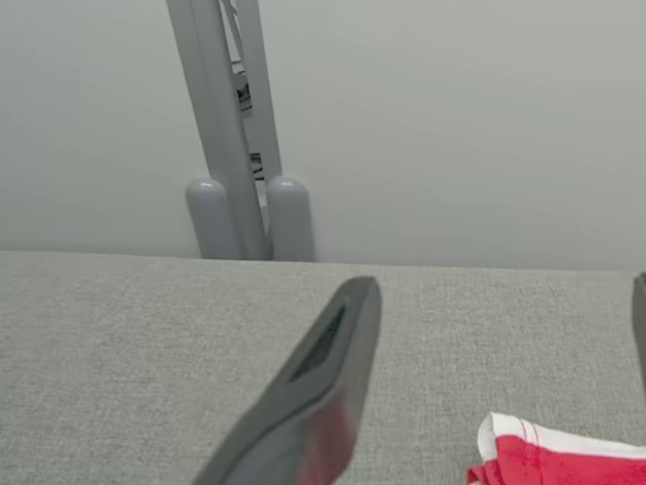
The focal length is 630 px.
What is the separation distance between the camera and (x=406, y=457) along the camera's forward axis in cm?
24.8

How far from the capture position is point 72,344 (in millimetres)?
317

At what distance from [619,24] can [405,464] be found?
0.396 m

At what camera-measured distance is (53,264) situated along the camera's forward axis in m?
0.376

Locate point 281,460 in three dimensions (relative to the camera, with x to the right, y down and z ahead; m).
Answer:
(-0.004, 0.025, 0.075)

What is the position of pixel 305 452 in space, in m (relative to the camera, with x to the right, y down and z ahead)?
(-0.002, 0.025, 0.078)

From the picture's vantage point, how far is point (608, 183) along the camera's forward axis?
21.75 inches

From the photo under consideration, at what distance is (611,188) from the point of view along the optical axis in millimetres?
555

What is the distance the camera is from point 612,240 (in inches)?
23.28

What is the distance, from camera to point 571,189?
0.566 meters

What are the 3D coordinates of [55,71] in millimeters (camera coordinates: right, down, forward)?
(-217, -143, 596)

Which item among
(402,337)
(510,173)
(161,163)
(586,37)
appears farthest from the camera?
(161,163)

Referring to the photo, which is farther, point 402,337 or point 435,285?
point 435,285

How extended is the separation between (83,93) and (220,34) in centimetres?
13.7

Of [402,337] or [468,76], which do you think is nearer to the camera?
[402,337]

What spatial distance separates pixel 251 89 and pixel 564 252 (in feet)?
1.112

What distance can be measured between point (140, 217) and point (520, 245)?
1.240 feet

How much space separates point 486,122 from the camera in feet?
1.787

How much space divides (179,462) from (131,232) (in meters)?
0.465

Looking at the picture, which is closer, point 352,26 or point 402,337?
point 402,337

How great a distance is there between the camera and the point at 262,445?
0.077 m

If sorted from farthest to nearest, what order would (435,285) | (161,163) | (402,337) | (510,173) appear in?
(161,163), (510,173), (435,285), (402,337)

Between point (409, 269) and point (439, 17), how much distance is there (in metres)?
0.249
